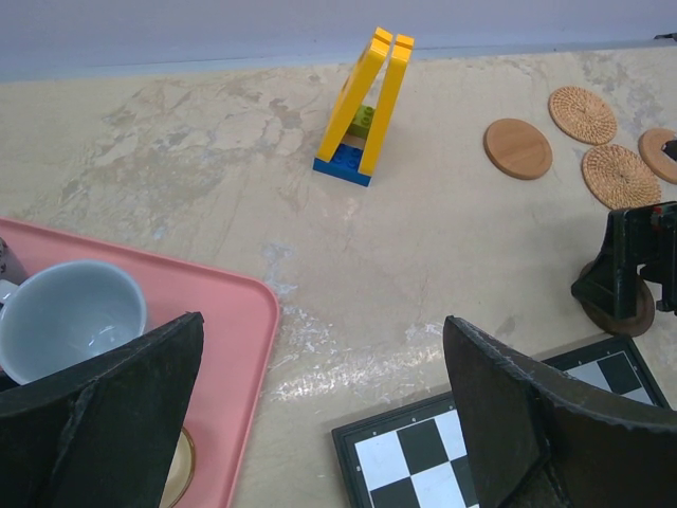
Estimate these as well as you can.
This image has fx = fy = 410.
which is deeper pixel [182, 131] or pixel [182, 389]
pixel [182, 131]
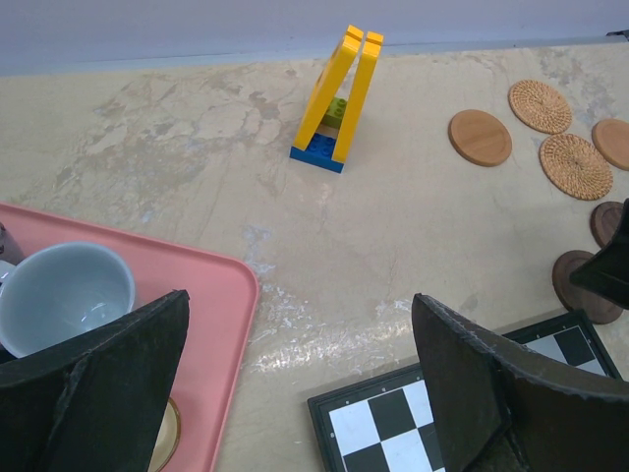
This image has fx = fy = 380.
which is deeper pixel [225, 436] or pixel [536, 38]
pixel [536, 38]
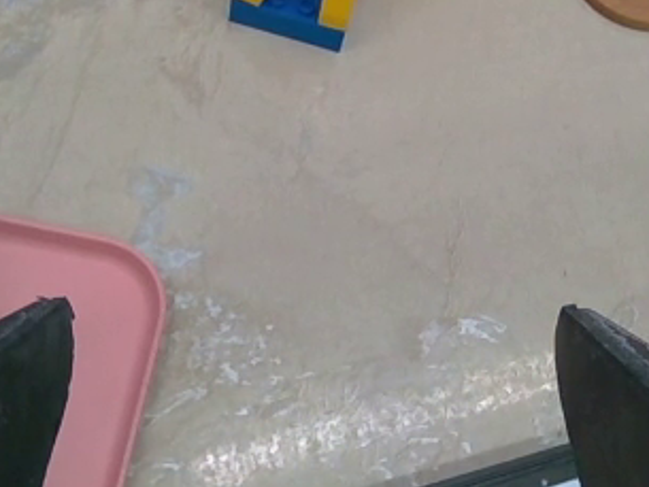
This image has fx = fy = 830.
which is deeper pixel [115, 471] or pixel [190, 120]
pixel [190, 120]
